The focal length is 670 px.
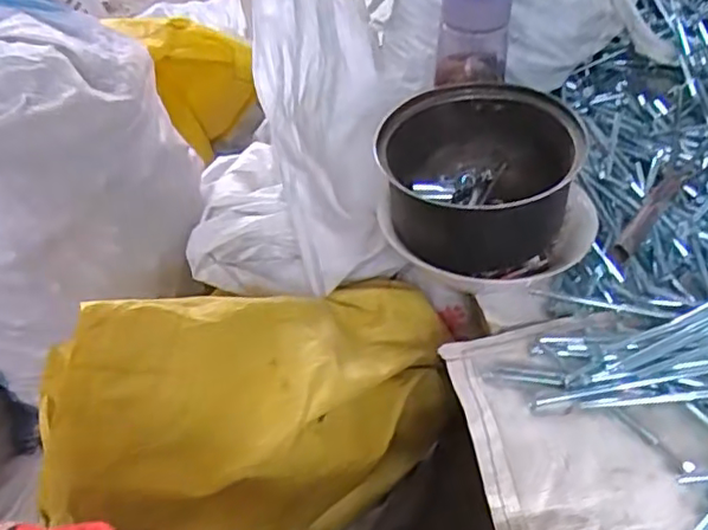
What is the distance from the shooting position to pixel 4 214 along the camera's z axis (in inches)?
21.04

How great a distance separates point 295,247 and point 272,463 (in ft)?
0.791

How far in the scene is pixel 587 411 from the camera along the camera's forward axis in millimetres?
501

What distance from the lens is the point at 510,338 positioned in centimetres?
57.6

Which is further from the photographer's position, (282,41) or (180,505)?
(282,41)

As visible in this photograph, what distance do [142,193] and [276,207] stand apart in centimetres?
13.0

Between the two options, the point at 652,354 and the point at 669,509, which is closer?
the point at 669,509

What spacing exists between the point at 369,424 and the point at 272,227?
22.1 centimetres

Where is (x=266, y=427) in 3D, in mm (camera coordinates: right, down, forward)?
(-66, 123, 505)

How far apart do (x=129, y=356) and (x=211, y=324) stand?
6.4 cm

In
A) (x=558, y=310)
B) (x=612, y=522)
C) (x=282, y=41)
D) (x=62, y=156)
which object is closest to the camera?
(x=612, y=522)

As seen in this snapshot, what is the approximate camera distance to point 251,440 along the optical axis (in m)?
0.498

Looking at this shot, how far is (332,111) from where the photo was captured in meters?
0.699

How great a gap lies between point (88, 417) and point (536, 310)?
0.381m

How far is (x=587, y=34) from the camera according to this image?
775 millimetres

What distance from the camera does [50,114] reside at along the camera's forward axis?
1.749 feet

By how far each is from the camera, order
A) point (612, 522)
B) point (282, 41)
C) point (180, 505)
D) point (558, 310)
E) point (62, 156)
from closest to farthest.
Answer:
point (612, 522), point (180, 505), point (62, 156), point (558, 310), point (282, 41)

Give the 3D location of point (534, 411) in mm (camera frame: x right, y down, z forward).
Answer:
(138, 111, 508)

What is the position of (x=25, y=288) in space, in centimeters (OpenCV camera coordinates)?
(-27.9, 2.0, 56.6)

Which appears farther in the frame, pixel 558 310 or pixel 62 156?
pixel 558 310

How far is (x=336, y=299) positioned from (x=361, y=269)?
0.084m

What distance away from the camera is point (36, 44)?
57.0cm

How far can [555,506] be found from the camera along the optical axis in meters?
0.442
